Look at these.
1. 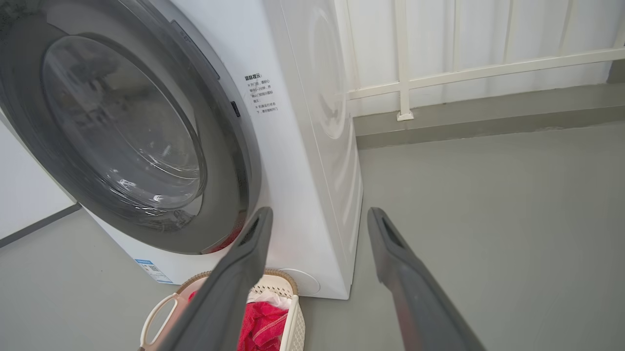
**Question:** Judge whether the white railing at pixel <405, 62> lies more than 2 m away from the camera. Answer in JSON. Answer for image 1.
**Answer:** {"value": false}

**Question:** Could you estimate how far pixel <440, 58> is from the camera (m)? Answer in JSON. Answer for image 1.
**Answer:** {"value_m": 1.032}

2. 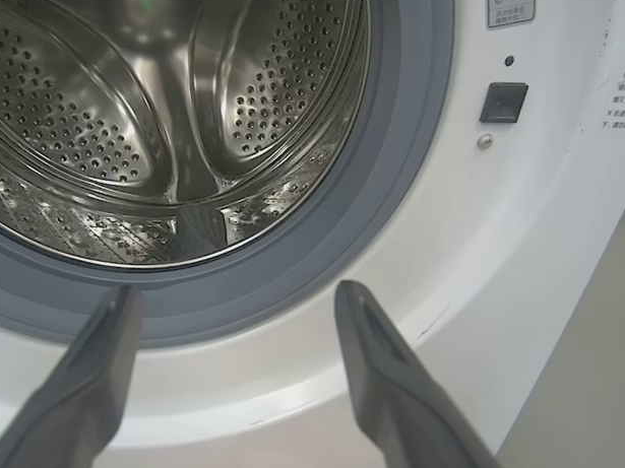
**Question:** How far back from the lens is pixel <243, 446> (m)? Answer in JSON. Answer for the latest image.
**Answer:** {"value_m": 0.389}

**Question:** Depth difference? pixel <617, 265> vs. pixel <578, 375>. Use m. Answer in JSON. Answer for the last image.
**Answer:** {"value_m": 0.278}

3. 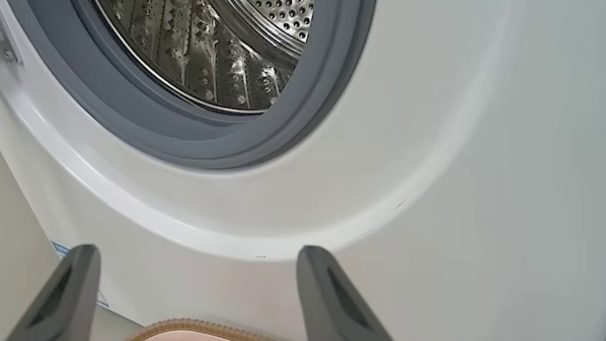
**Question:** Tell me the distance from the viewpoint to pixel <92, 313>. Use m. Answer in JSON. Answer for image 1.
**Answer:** {"value_m": 0.724}

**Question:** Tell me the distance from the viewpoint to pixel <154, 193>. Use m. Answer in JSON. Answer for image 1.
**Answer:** {"value_m": 0.506}

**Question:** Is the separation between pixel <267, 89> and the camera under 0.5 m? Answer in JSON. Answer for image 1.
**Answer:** {"value": true}

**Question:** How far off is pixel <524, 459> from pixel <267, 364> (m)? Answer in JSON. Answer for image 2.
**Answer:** {"value_m": 0.453}

